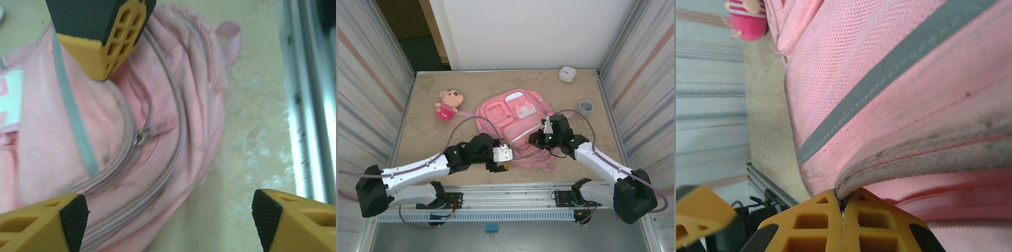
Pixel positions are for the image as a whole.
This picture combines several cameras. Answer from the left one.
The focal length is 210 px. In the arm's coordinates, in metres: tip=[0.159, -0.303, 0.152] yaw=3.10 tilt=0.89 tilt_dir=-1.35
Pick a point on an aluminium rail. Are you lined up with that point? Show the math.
Aluminium rail: at (309, 105)
Going straight down, the gripper lands at: (207, 205)
Error right in the image ≈ 0.115 m
Error up in the image ≈ 0.098 m
Image right, in the arm's axes = (cos(yaw), sin(yaw)) = (cos(3.10), sin(3.10)) = (-0.999, 0.042)
Image up, in the arm's axes = (-sin(yaw), cos(yaw)) = (-0.042, -0.999)
Move = error right × image right + error up × image up = 0.115 × (-0.999, 0.042) + 0.098 × (-0.042, -0.999) = (-0.119, -0.093) m
Goal = tip + move = (0.159, -0.303) + (-0.119, -0.093) = (0.040, -0.396) m
Distance to move = √((-0.119)² + (-0.093)²) = 0.151 m
Lined up (within 0.02 m)? 0.151 ≥ 0.02, so no
